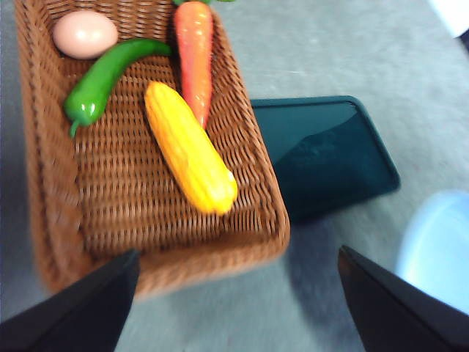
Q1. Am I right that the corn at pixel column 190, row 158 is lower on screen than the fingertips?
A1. No.

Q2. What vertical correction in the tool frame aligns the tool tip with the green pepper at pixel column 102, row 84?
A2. 43 millimetres up.

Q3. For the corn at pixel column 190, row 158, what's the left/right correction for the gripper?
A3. 45 millimetres left.

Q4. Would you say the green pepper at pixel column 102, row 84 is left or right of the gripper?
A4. Left.

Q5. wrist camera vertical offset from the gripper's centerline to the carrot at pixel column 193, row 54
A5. 68 millimetres up.

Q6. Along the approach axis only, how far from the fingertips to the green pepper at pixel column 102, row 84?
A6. 205 millimetres.

